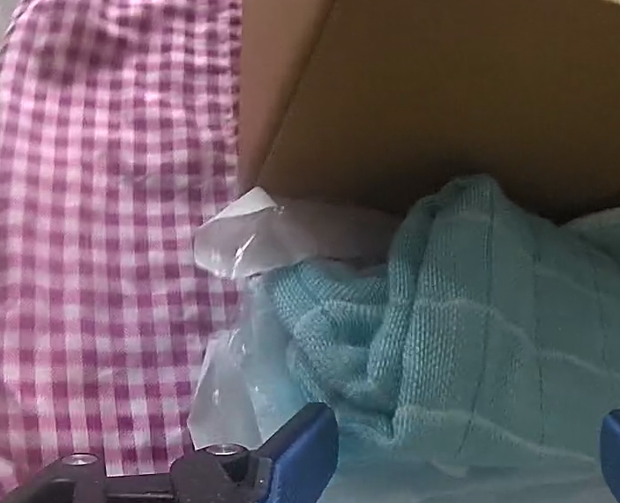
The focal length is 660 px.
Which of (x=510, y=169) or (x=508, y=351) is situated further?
(x=510, y=169)

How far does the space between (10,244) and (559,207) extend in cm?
18.2

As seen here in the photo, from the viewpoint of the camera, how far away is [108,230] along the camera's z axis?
193 millimetres

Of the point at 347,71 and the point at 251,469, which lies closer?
the point at 251,469

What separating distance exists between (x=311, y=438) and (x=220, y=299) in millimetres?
80

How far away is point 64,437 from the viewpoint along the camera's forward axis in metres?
0.159

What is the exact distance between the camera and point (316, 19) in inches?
5.52

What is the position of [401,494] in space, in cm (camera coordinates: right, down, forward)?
(2.2, 6.3, 16.1)

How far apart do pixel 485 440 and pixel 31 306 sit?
0.411ft

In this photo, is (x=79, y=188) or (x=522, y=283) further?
(x=79, y=188)

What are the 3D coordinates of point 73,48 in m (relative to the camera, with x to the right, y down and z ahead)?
(-0.084, -0.068, 0.210)

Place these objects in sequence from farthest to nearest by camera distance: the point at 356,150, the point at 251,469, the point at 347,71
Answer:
the point at 356,150 > the point at 347,71 > the point at 251,469

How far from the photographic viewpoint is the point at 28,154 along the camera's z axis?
190mm

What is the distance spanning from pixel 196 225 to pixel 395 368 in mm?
82

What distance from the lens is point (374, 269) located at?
0.619 feet

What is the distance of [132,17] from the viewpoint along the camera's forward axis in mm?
223

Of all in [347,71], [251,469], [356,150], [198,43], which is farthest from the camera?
[198,43]

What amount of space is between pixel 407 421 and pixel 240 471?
0.057m

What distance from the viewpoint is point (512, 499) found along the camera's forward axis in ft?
0.551

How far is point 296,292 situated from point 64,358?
6.7 centimetres

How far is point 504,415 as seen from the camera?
6.16 inches

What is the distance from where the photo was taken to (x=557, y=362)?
17.0 cm

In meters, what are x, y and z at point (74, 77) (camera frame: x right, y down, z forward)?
(-0.083, -0.058, 0.211)
